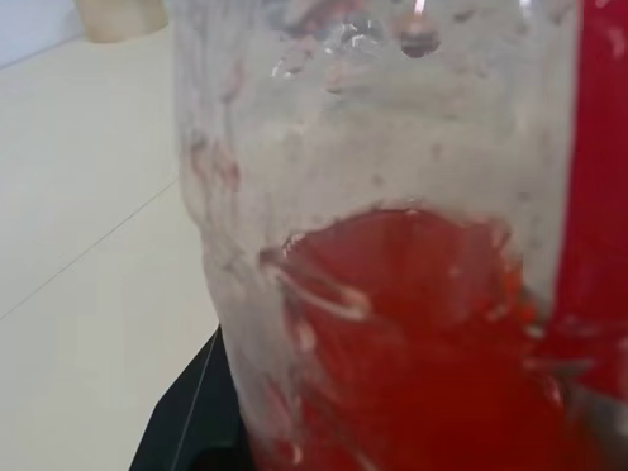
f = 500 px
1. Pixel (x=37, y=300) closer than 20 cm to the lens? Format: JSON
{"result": false}
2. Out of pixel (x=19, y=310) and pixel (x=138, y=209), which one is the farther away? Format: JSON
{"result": "pixel (x=138, y=209)"}
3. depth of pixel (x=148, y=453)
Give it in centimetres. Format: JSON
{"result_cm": 6.1}
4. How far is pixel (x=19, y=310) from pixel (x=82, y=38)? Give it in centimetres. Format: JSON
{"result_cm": 53.3}
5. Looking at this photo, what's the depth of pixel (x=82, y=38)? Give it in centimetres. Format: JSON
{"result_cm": 65.5}
